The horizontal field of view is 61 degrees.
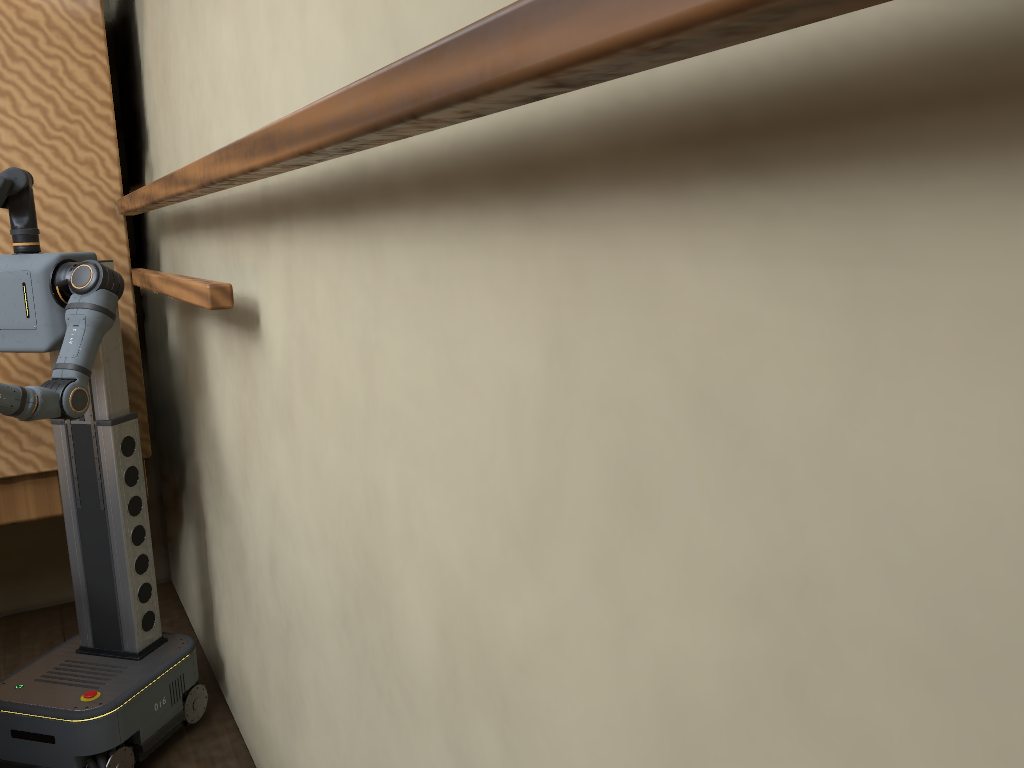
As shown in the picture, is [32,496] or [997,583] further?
[32,496]

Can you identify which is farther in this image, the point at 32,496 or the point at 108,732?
the point at 32,496

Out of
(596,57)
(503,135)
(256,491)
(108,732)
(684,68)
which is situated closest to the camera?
(596,57)

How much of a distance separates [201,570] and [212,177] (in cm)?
183.5

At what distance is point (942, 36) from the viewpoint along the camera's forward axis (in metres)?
0.418

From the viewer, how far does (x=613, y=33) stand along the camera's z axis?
1.467 ft

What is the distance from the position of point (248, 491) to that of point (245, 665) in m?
0.597

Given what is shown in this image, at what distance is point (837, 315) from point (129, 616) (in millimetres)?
2438

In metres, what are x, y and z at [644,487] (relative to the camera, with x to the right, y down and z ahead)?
(0.102, 0.080, 0.670)

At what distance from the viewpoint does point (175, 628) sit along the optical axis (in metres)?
3.232

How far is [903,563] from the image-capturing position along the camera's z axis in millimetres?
472

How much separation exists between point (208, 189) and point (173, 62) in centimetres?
92.4

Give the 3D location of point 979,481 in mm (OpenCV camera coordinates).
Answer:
(230, 48, 428)

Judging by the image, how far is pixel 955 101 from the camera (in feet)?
1.366

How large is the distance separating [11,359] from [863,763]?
2.724m

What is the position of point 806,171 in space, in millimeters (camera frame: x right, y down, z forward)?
(169, -122, 499)

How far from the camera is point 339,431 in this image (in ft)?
4.417

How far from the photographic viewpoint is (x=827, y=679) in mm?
529

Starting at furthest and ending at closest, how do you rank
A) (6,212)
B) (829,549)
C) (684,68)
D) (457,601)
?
(6,212) > (457,601) > (684,68) > (829,549)

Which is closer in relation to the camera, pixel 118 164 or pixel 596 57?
pixel 596 57

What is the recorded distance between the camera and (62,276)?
6.885ft

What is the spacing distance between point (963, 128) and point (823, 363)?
0.146 metres

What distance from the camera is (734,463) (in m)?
0.579
